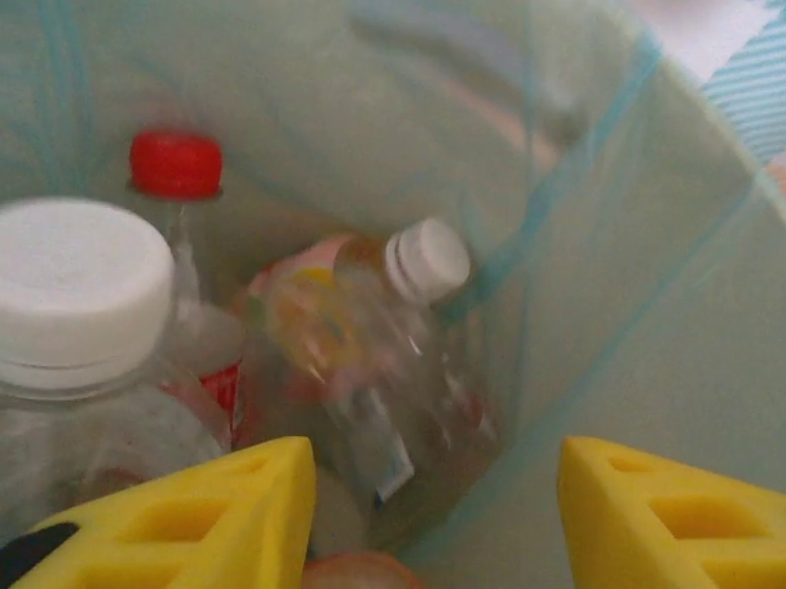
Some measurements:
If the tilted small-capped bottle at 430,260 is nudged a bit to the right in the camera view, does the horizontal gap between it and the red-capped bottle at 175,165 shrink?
no
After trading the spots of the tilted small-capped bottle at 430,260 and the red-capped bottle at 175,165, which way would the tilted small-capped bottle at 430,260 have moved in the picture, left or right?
left
